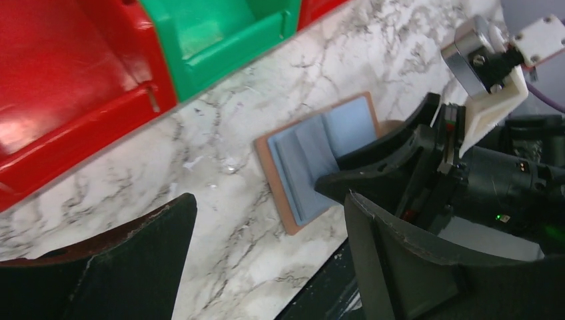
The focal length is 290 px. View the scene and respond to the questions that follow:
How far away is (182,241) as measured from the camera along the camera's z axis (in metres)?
0.128

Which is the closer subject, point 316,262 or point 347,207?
point 347,207

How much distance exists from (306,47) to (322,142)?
0.326 ft

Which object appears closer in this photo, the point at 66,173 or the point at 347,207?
the point at 347,207

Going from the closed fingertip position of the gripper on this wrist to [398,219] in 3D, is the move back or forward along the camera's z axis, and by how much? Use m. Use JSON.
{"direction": "back", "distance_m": 0.045}

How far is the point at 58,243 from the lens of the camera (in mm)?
194

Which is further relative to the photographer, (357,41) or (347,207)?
(357,41)

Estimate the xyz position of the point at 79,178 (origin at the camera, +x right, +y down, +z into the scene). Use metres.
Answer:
(-0.143, 0.010, 0.199)

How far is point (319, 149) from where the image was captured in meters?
0.298

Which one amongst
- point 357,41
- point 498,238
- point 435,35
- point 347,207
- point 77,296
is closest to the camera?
point 77,296

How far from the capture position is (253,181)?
27.1cm

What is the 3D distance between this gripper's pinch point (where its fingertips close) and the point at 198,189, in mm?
116

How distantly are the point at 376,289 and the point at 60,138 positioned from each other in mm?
175

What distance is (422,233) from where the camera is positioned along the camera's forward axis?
91mm

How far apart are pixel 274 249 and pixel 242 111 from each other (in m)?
0.137

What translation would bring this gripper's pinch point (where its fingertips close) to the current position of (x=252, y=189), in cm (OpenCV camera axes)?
(-2.4, 0.6, 12.1)

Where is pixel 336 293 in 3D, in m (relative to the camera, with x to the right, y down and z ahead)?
(0.059, 0.150, 0.333)

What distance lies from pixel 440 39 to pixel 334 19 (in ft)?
0.682

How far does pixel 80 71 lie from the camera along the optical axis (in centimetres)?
19.5

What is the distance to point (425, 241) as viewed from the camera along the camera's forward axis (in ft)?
0.275

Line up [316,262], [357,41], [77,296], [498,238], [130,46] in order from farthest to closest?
1. [498,238]
2. [357,41]
3. [316,262]
4. [130,46]
5. [77,296]

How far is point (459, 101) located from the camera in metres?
0.460

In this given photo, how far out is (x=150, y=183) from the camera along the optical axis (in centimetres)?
22.4

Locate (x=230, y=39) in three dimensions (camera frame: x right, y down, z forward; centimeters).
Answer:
(-3.9, -8.9, 20.6)

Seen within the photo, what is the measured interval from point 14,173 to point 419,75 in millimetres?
433

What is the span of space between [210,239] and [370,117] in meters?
0.229

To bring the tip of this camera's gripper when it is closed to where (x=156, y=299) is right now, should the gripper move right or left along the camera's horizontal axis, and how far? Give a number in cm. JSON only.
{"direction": "left", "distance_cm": 3.8}
